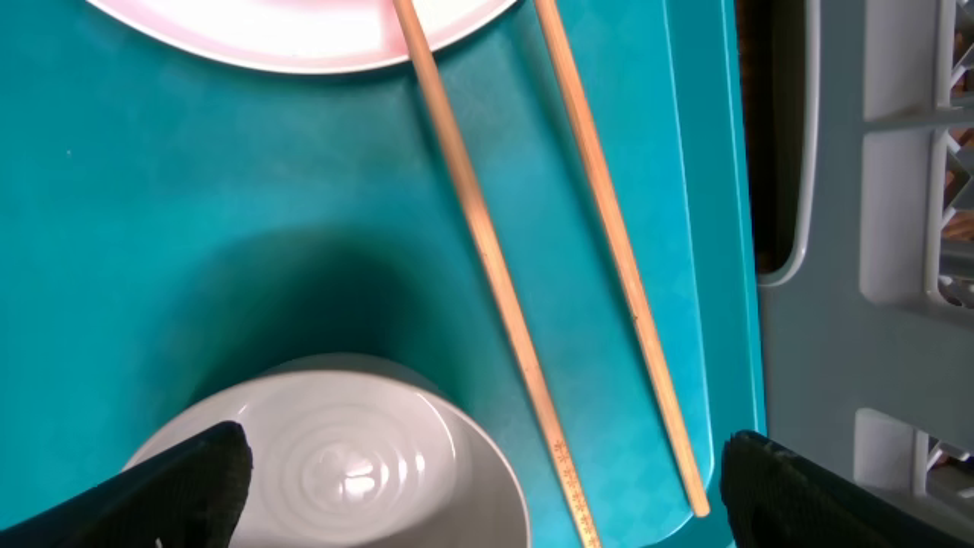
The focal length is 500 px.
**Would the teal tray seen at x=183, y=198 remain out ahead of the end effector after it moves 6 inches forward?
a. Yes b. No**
b. No

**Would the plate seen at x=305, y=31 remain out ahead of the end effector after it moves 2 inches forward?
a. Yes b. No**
a. Yes

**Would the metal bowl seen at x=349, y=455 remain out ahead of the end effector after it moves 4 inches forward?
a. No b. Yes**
a. No

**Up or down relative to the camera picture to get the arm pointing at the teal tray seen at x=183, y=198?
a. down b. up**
b. up

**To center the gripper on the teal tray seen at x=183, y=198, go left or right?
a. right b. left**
b. left

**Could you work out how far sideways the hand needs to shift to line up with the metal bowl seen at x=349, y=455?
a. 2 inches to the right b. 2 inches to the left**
b. 2 inches to the left

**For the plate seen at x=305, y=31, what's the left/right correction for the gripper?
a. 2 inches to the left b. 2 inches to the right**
a. 2 inches to the left

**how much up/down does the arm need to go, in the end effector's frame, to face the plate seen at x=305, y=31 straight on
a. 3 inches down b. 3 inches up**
b. 3 inches up

